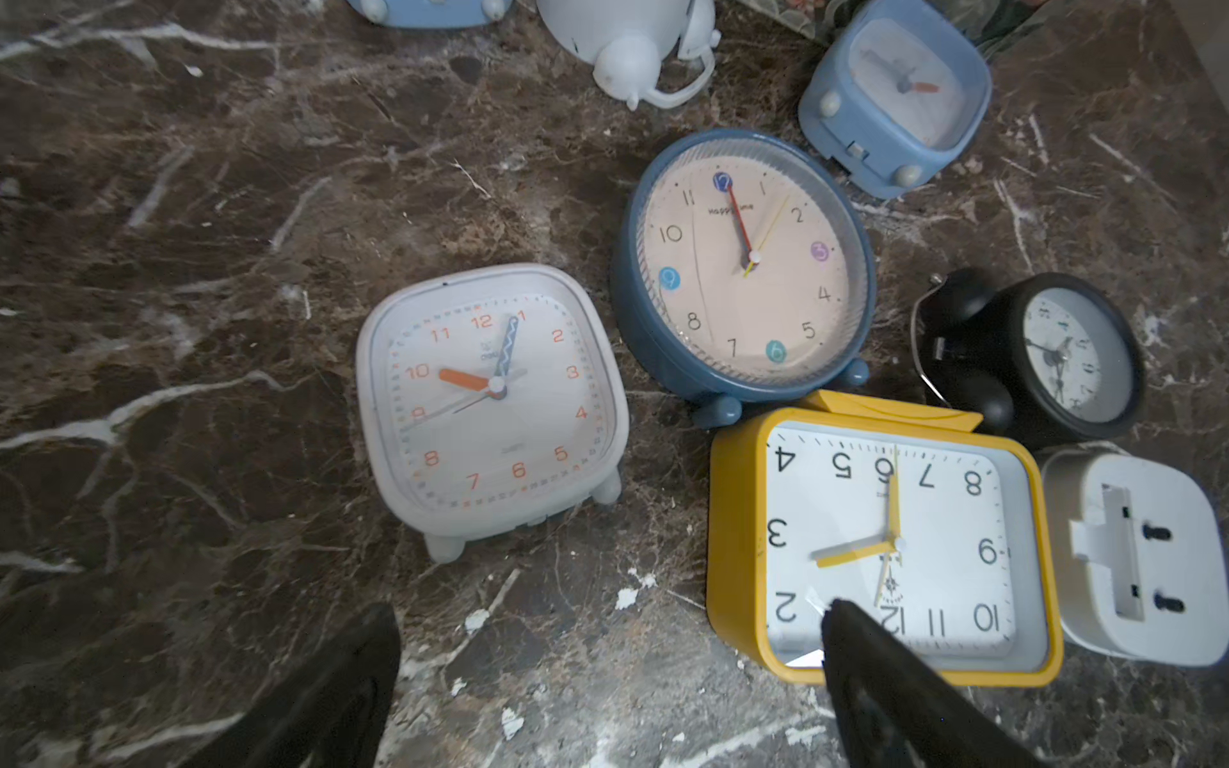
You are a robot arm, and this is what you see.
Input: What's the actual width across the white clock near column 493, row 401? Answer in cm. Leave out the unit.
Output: 8.9
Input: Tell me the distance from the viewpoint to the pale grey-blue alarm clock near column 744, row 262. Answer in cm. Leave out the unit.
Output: 20.1
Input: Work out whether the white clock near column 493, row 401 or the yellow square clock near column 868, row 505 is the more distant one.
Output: yellow square clock
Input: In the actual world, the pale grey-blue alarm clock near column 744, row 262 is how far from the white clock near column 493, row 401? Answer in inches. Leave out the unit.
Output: 5.1
